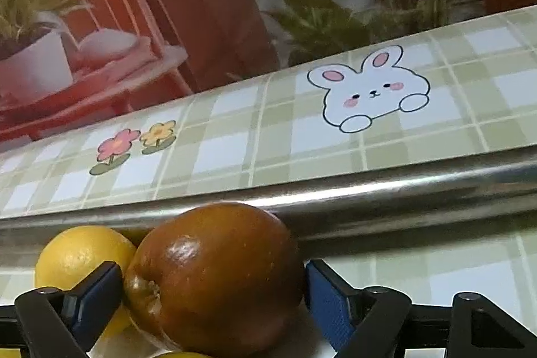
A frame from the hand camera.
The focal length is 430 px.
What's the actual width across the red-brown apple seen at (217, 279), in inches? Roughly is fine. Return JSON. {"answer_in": 2}
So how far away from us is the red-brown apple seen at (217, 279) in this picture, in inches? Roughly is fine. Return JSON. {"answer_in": 5}
